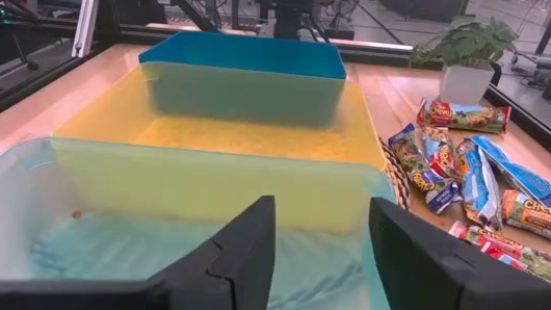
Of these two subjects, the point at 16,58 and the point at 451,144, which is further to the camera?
the point at 16,58

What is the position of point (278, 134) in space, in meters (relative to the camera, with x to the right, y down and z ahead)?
(0.004, -0.024, 0.409)

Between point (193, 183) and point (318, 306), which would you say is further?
point (193, 183)

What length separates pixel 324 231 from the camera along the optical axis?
10.86 inches

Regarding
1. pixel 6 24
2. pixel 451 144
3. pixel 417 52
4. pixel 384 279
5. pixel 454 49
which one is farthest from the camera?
pixel 6 24

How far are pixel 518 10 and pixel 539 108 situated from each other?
5.700 feet

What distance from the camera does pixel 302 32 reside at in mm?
695

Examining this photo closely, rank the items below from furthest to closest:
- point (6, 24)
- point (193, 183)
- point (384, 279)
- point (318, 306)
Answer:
point (6, 24)
point (193, 183)
point (318, 306)
point (384, 279)

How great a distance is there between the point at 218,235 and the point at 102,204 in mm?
246

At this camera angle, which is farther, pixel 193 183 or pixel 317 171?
pixel 193 183

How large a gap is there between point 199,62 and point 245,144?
25.0 centimetres

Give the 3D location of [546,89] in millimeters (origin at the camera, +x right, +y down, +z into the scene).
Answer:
(2629, -632, 3091)

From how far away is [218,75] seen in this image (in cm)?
39.9

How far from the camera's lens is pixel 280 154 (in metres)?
0.38

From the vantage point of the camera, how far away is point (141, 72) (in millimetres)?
399

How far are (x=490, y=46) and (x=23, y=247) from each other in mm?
575

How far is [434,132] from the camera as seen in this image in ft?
1.38

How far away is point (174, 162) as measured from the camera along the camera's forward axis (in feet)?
0.80

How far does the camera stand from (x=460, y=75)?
50.6 cm

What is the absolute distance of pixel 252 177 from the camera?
24.4 cm

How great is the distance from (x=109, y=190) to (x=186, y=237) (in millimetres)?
71

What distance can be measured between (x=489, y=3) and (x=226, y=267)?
5.03m

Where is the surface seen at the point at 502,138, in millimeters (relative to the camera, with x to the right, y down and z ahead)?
(323, -23, 457)
